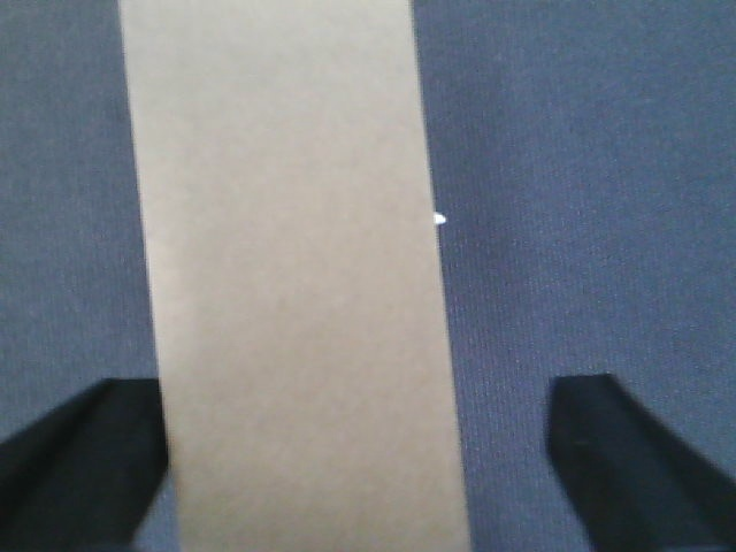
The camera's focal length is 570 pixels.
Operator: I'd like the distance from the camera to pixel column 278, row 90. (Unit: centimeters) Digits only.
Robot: 9.1
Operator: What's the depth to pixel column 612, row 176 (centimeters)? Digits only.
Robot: 24.9
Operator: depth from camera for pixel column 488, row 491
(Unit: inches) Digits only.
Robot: 9.6
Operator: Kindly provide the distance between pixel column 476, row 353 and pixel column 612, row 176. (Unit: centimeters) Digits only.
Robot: 9.7
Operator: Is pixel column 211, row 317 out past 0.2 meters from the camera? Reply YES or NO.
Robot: NO
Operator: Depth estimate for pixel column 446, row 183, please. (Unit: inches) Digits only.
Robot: 9.8
